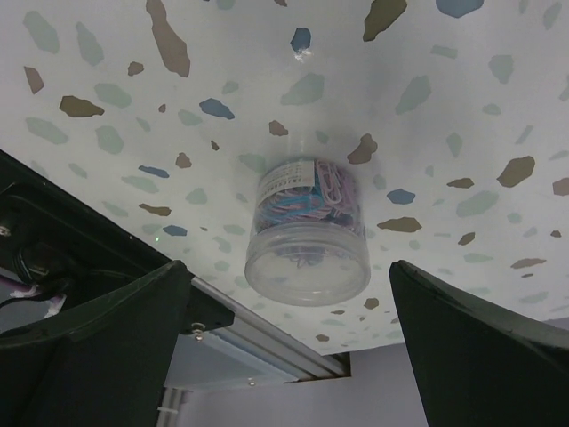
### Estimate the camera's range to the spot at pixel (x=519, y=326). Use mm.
It's about 73 mm away.

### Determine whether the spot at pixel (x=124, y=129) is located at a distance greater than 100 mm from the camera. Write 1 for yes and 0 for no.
1

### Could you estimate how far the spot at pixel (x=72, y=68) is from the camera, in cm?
The depth is 15 cm.

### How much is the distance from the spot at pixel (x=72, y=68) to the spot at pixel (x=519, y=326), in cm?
About 18 cm.

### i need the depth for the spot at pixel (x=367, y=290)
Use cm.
Roughly 28 cm from the viewpoint.

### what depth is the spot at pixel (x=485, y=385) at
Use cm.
About 8 cm.

